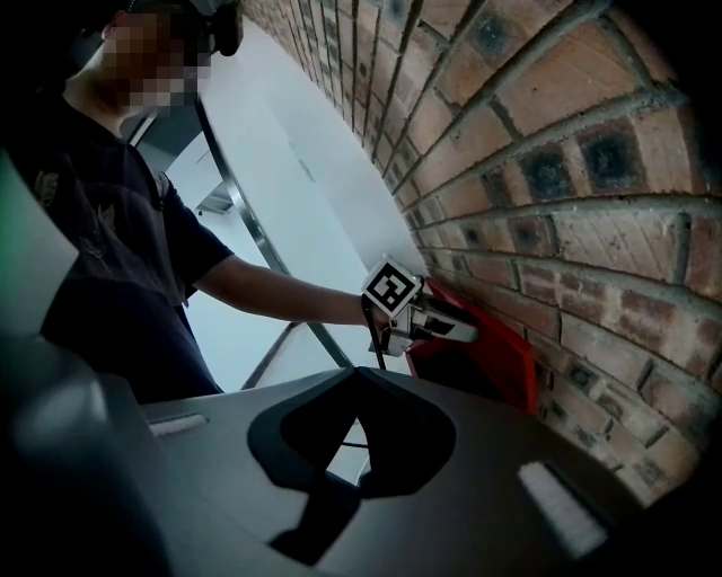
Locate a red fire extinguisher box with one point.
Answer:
(505,358)

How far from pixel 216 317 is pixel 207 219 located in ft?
7.057

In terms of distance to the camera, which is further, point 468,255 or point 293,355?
point 293,355

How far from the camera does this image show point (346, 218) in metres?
0.510

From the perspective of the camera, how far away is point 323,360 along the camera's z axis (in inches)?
83.61

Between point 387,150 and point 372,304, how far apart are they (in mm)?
344

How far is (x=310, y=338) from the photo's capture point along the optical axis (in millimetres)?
2809

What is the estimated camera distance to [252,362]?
235.1 cm

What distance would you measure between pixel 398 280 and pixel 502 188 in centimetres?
16.8

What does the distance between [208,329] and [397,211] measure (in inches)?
108.93

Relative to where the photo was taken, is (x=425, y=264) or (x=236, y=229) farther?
(x=236, y=229)

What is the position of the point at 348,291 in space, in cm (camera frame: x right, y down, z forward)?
(-5.1, 2.7, 73.2)

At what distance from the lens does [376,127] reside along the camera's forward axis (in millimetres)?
298

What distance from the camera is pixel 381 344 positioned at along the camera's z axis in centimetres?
28.1

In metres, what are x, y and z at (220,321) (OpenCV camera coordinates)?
(-2.125, 0.563, 2.164)

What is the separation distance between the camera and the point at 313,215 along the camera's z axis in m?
0.653

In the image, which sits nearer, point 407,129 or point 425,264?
point 407,129

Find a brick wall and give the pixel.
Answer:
(564,191)

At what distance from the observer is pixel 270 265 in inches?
27.17
